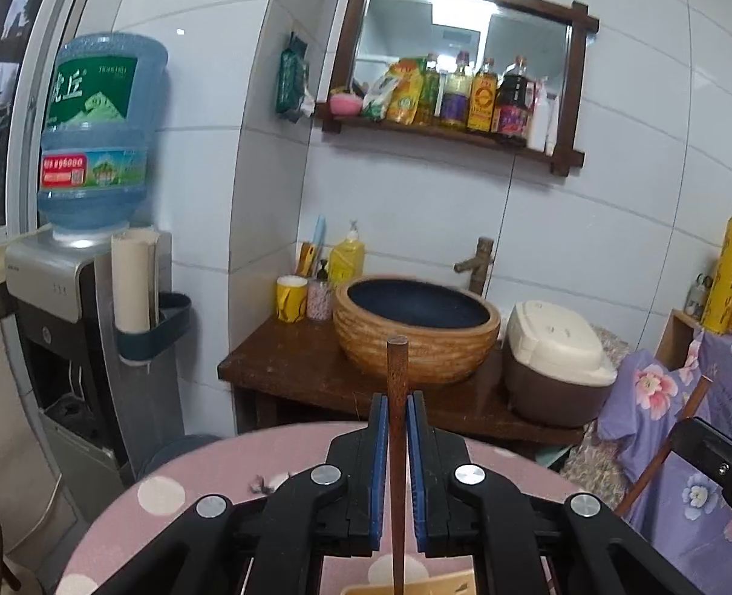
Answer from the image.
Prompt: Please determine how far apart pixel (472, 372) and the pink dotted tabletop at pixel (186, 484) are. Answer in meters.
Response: approx. 0.600 metres

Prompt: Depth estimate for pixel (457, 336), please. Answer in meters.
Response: approx. 0.679 metres

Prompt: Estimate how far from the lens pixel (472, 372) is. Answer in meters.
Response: approx. 0.766 metres

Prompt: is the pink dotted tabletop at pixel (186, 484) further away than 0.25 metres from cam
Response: yes

